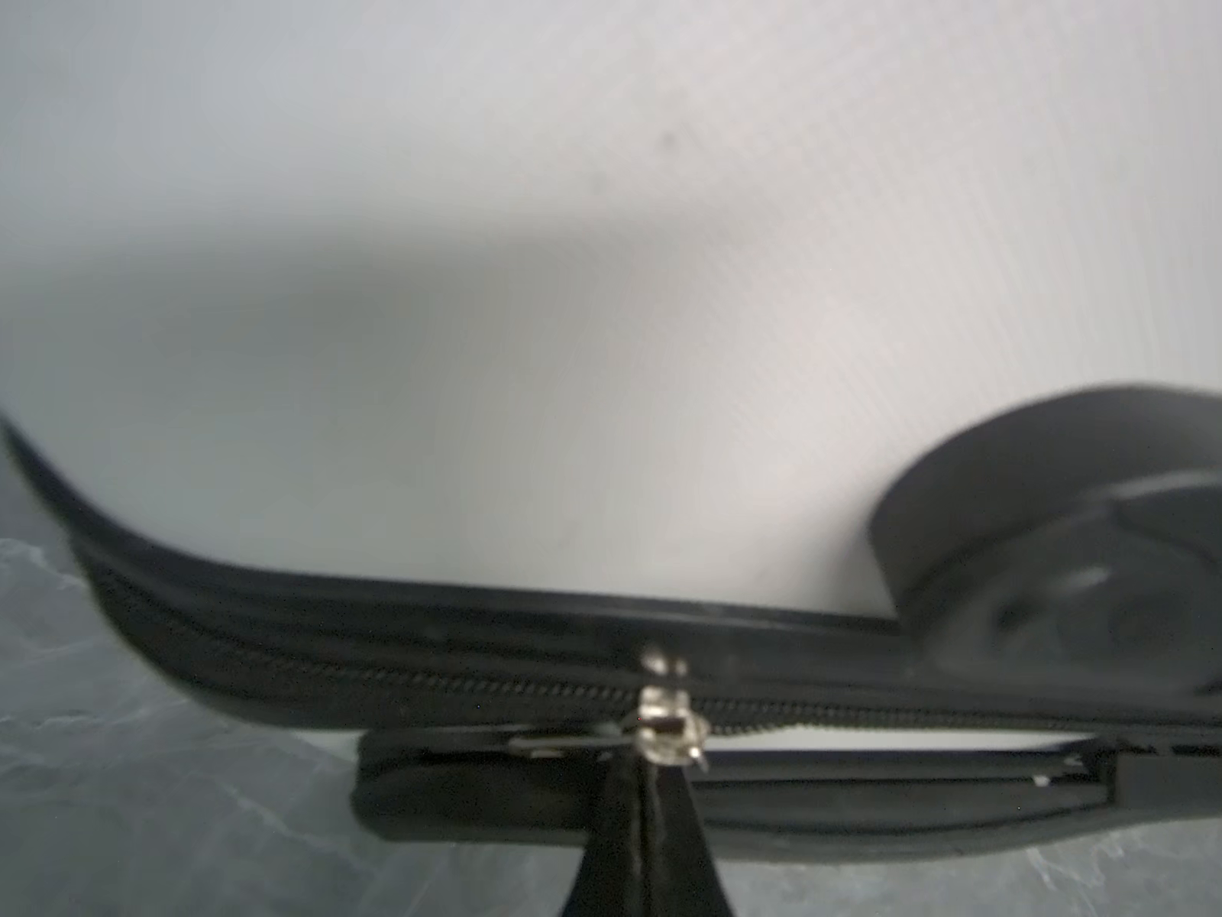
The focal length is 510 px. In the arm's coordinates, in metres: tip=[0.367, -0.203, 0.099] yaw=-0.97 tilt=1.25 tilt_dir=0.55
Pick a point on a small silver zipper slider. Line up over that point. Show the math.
Small silver zipper slider: pixel (665, 727)
Going straight down, the gripper lands at: (653, 761)
Offset right in the image ≈ -0.002 m
Offset up in the image ≈ -0.001 m
Image right, in the arm's axes = (cos(yaw), sin(yaw)) = (cos(-0.97), sin(-0.97)) = (0.565, -0.825)
Image up, in the arm's axes = (-sin(yaw), cos(yaw)) = (0.825, 0.565)
Move = offset right * image right + offset up * image up = -0.002 * (0.565, -0.825) + (-0.001) * (0.825, 0.565) = (-0.002, 0.001) m
Target = tip + move = (0.367, -0.203) + (-0.002, 0.001) = (0.365, -0.202) m
Length of the move = sqrt((-0.002)^2 + 0.001^2) = 0.002 m
Lined up to begin with (within 0.02 m)? 0.002 < 0.02, so yes
